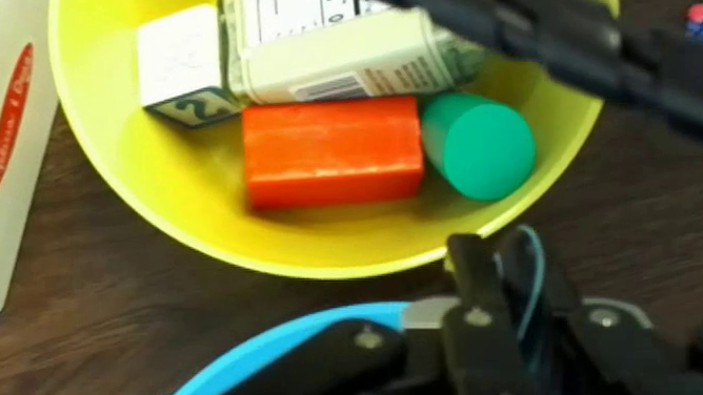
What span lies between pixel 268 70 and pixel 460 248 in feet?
0.370

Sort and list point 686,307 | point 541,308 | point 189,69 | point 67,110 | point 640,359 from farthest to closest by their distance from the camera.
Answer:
point 686,307 → point 189,69 → point 67,110 → point 541,308 → point 640,359

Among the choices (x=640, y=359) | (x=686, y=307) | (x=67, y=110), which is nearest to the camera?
(x=640, y=359)

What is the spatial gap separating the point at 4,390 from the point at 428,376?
0.678 feet

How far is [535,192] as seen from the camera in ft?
0.725

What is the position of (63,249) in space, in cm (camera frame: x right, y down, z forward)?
(-10.6, 1.9, 28.4)

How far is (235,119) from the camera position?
0.285 metres

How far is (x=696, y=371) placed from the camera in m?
0.115

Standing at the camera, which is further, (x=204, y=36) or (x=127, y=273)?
(x=127, y=273)

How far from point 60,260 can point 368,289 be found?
0.372 feet

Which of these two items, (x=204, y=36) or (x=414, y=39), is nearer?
(x=414, y=39)

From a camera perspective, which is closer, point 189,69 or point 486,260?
point 486,260

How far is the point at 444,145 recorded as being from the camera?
0.225 metres

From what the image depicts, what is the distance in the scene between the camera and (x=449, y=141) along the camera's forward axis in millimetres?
225

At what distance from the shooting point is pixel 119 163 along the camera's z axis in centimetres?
23.2

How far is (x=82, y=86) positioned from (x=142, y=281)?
78 millimetres

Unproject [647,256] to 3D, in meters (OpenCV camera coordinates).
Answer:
(0.109, 0.022, 0.284)

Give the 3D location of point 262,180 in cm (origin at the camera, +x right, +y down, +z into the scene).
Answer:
(-2.9, -0.6, 25.3)

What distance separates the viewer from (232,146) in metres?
0.285

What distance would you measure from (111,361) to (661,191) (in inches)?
8.33

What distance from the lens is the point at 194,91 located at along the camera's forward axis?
255mm

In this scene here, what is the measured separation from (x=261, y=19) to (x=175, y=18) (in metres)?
0.032

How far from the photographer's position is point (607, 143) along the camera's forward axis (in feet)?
0.968
